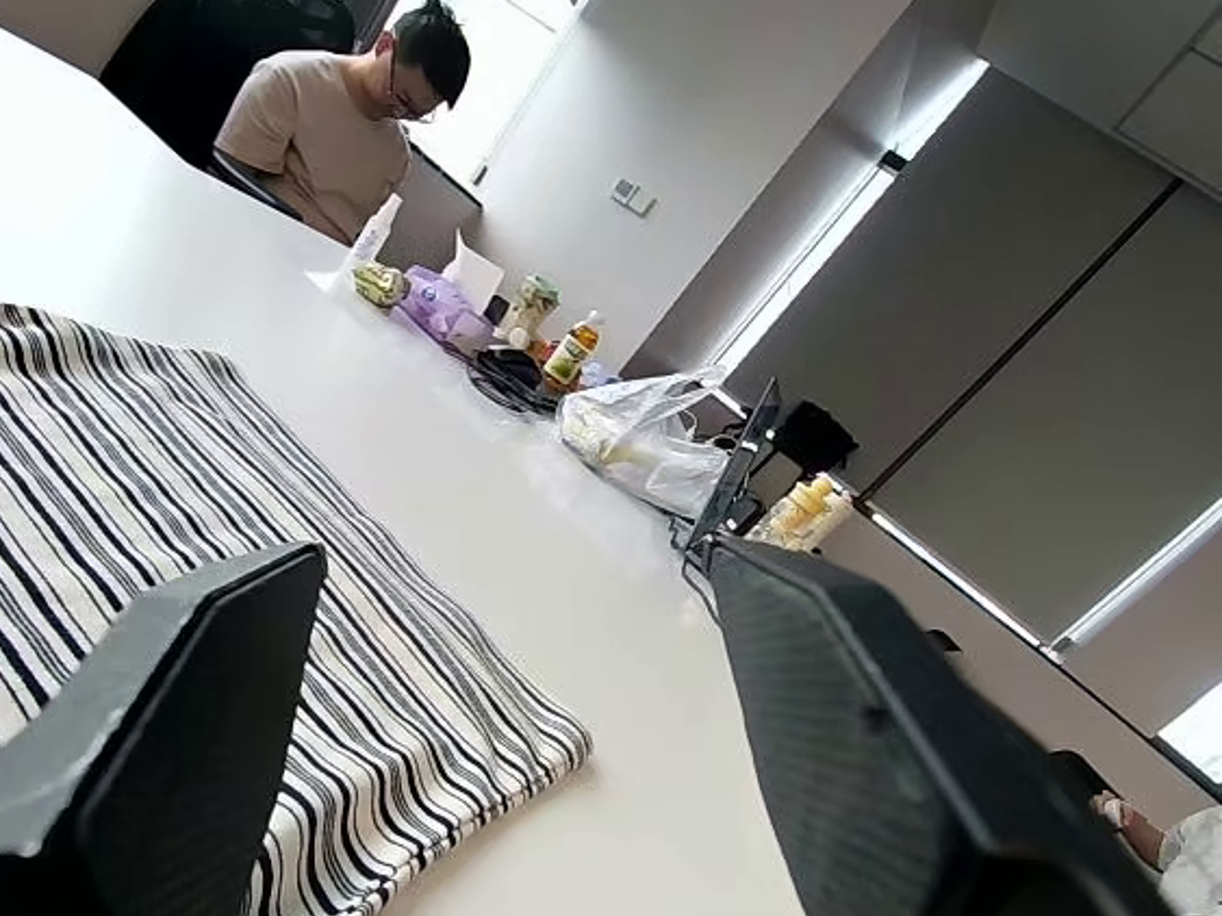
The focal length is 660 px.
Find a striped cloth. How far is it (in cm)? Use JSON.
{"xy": [37, 467], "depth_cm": 24.0}
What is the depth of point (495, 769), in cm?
26.5
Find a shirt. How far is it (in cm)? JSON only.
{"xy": [337, 161], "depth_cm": 157.6}
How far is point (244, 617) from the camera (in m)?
0.077
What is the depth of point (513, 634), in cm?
37.7
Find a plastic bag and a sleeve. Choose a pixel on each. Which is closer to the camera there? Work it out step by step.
Plastic bag: at (626, 428), depth ≈ 92.2 cm
Sleeve: at (259, 124), depth ≈ 146.6 cm
Comparison: 92.2 < 146.6
Closer to the camera: plastic bag
